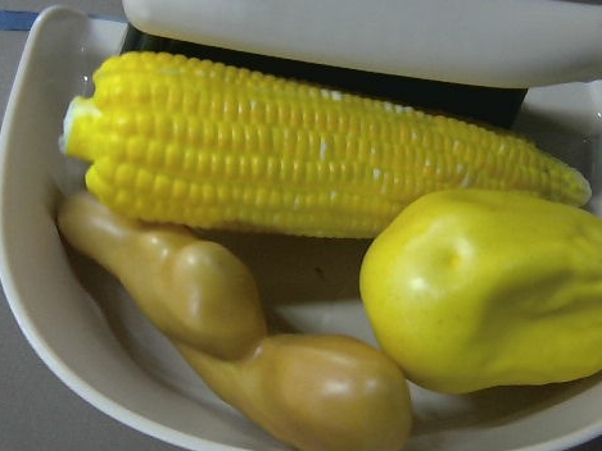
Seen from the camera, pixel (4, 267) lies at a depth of 17 centimetres.
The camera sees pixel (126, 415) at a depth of 16 centimetres.
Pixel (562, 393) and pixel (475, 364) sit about 4 centimetres from each other.
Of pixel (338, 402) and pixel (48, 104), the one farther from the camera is pixel (48, 104).
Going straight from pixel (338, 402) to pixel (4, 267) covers 10 centimetres.
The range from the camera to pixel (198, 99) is 17 centimetres.
